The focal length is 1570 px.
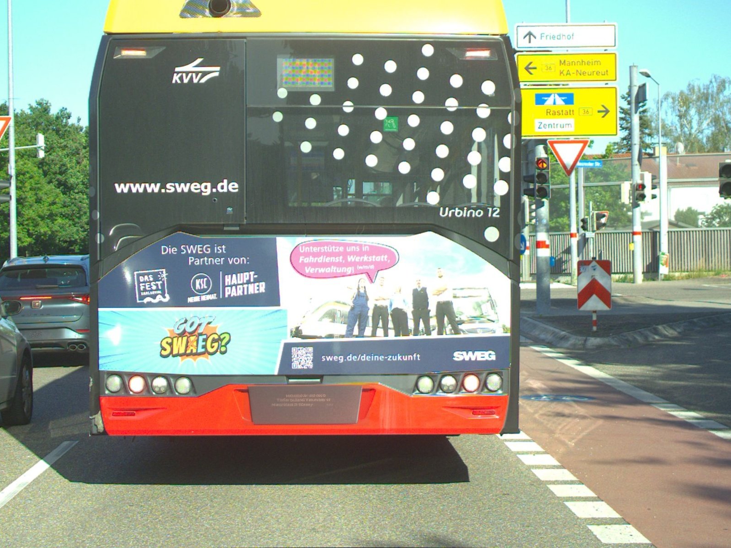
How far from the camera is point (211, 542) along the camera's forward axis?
8060mm

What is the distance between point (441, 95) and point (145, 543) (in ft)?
10.1

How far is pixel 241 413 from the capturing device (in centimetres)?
908

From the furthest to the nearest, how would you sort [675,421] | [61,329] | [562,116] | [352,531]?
1. [562,116]
2. [61,329]
3. [675,421]
4. [352,531]

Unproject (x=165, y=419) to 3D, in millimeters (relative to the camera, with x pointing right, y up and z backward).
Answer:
(-1165, -847, -9116)

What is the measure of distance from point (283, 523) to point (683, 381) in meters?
9.82

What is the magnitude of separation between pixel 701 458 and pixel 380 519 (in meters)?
3.47

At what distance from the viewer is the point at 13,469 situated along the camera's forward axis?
35.4 ft

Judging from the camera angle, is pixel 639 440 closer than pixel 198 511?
No

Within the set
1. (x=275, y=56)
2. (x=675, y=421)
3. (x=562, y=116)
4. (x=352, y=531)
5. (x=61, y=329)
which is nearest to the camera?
(x=352, y=531)

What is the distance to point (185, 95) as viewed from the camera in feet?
29.6

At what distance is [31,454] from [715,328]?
17.4 m

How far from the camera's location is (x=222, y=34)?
9.01m

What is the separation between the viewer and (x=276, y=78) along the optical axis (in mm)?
9056

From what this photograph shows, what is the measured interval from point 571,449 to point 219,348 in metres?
3.78

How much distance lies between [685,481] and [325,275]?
2801mm

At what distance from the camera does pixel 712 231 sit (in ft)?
215

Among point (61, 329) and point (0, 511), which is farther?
point (61, 329)

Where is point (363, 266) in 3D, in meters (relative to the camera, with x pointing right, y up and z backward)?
(-0.01, 0.04, -9.03)

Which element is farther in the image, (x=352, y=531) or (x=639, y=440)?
(x=639, y=440)

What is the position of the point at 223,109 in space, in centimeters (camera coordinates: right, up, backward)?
(-82, 94, -898)

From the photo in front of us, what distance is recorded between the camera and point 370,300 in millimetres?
9056

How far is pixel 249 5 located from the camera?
30.2 ft
